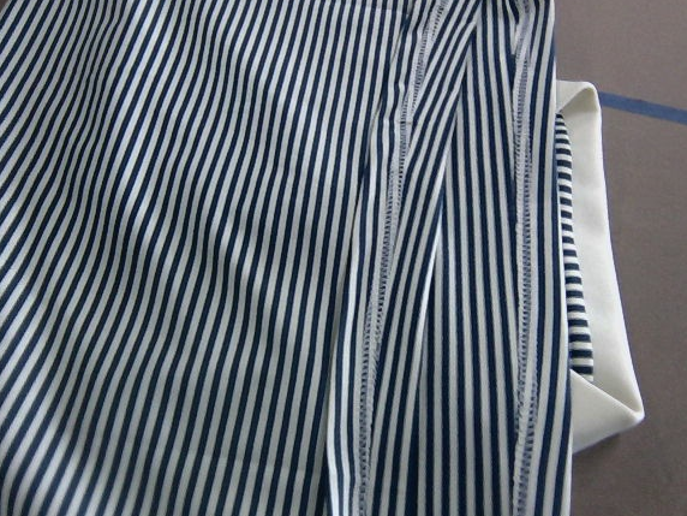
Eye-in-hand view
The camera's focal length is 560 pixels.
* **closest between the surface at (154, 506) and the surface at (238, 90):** the surface at (154, 506)
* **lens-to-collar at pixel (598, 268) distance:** 259 millimeters
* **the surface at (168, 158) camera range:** 273 millimeters
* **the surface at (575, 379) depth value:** 226 millimeters
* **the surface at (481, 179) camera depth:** 269 millimeters
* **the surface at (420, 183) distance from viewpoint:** 264 millimeters
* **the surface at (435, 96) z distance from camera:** 291 millimeters
